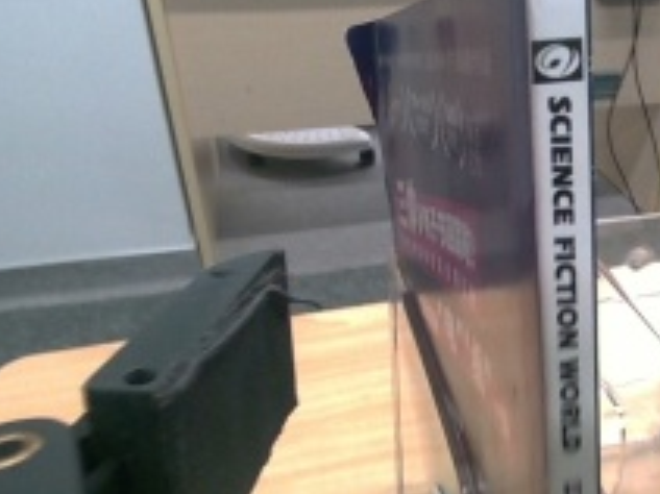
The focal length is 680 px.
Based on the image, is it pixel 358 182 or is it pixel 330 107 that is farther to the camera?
pixel 358 182

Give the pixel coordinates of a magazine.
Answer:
(536, 267)

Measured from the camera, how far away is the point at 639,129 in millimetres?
1578

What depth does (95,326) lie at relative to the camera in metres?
1.489

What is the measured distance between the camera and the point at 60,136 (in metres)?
1.426

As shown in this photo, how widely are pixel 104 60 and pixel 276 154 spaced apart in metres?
0.669

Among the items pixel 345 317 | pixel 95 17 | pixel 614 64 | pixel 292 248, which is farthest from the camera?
pixel 292 248

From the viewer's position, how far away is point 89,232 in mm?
1539

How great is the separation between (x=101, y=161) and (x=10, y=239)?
0.261 meters

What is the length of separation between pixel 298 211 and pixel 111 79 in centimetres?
59.1

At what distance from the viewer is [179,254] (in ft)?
5.189

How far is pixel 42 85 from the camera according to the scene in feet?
4.511

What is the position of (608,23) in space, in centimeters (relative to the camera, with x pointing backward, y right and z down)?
(-141.1, 61.2, -49.7)

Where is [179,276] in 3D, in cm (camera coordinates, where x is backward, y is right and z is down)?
(-161.0, -32.5, 6.7)

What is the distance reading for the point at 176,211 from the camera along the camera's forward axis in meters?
1.530

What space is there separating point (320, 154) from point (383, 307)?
4.968ft

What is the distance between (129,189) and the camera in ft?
4.904

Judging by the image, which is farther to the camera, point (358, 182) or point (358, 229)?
point (358, 182)
